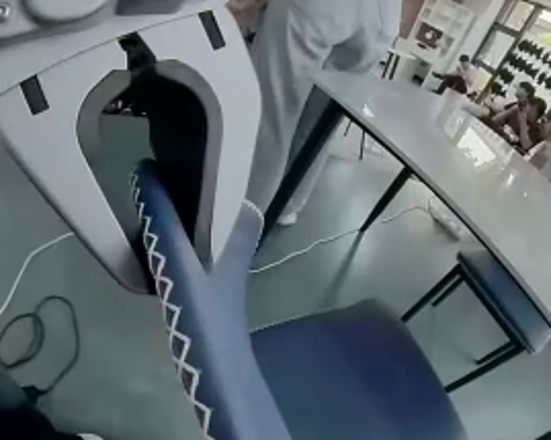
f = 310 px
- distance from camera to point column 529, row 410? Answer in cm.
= 99.0
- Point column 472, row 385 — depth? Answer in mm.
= 1024
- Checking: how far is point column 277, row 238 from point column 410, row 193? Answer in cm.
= 117.2
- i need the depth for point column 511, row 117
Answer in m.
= 3.093
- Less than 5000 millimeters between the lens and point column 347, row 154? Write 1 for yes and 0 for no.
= 1
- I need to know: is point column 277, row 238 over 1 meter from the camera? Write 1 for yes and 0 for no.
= 1
